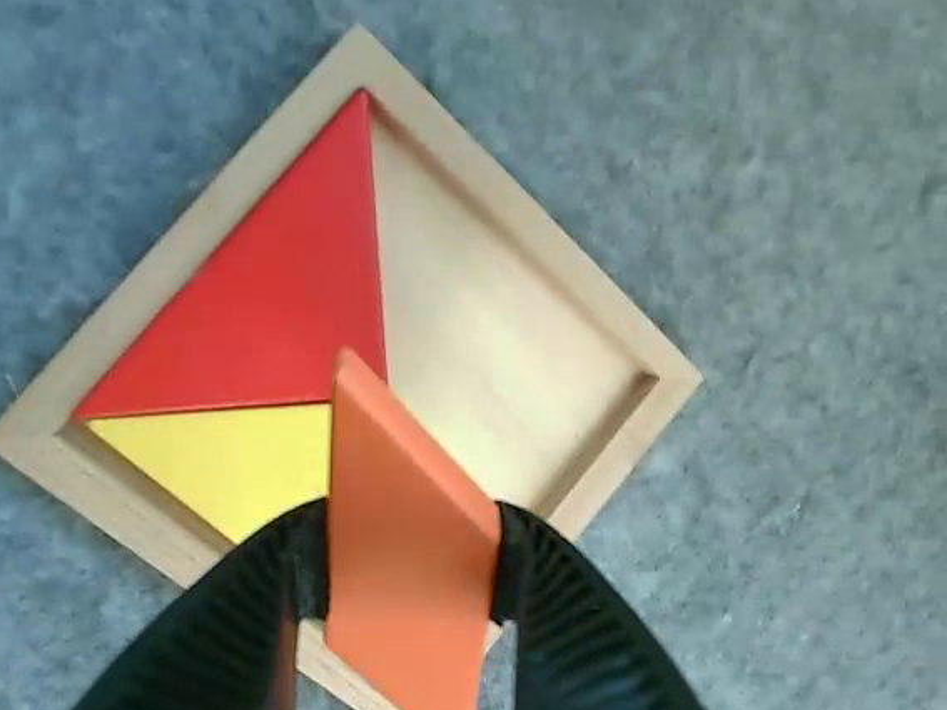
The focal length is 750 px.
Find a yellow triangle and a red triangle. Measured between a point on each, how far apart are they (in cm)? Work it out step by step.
Yellow triangle: pixel (239, 466), depth ≈ 16.9 cm
Red triangle: pixel (251, 334), depth ≈ 16.4 cm
Difference in the image plane ≈ 3.0 cm
Depth difference = 16.9 − 16.4 = 0.5 cm
Distance = √(difference in the image plane² + depth difference²) = √(3.0² + 0.5²) = 3.0 cm
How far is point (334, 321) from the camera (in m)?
0.169
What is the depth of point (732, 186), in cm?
20.6
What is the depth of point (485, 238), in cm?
18.6
